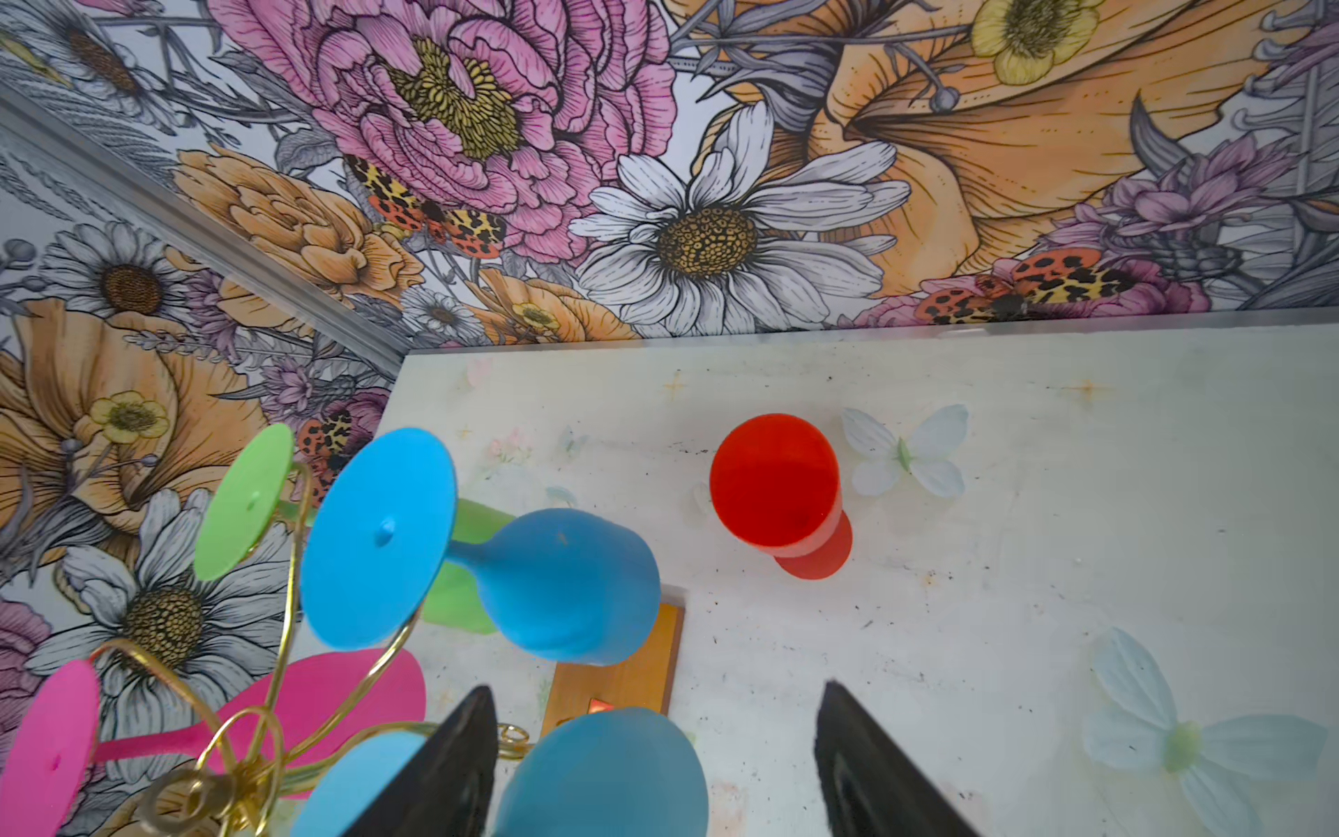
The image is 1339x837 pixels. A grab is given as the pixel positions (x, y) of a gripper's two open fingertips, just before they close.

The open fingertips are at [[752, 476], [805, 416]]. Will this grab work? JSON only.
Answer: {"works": false, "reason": "slips"}

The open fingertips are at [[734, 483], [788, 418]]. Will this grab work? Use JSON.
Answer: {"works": false, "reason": "finger_hits_object"}

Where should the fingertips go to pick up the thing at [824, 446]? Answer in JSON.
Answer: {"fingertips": [[725, 533], [849, 478]]}

